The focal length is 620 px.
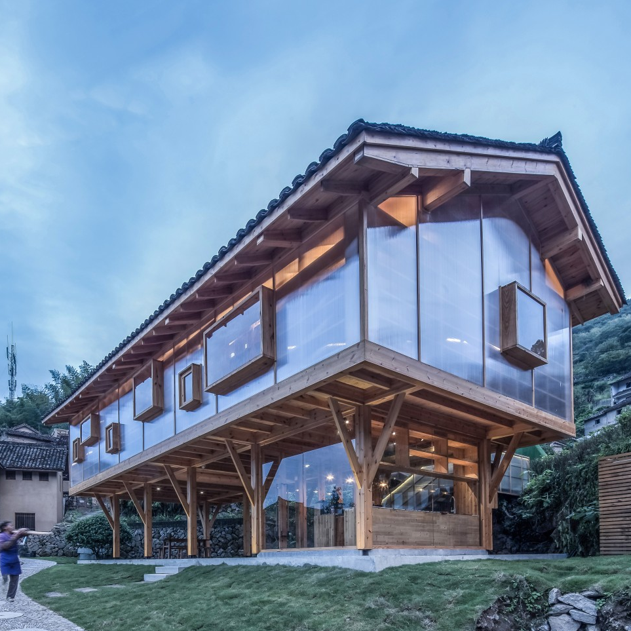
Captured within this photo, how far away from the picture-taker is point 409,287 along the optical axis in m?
9.88

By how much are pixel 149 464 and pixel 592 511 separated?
10.8 m

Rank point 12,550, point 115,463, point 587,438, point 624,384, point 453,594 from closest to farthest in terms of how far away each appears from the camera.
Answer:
point 453,594 < point 12,550 < point 587,438 < point 115,463 < point 624,384

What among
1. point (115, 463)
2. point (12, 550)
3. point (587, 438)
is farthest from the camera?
point (115, 463)

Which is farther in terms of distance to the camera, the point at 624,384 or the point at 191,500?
the point at 624,384

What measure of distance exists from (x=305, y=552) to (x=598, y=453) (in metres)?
6.78

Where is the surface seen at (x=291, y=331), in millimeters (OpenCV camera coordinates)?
(-423, 280, 10691)

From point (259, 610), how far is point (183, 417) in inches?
264

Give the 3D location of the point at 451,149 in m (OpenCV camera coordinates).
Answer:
(2.10, -2.58, 9.71)

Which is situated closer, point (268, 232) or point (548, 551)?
point (268, 232)

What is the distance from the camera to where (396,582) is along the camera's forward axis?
27.9 feet

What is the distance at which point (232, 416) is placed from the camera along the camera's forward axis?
1210 cm

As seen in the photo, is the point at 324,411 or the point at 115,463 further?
the point at 115,463

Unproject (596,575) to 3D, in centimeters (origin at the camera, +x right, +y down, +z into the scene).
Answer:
(351, 326, 799)

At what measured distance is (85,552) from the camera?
24226 mm

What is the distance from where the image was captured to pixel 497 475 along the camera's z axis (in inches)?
523

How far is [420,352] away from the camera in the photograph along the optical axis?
386 inches

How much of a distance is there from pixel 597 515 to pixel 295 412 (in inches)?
249

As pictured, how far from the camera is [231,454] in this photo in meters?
13.4

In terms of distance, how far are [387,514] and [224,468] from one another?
8900 mm

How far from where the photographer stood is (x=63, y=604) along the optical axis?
10840 mm

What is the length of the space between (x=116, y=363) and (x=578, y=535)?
11.9 m

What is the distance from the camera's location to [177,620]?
8505 millimetres
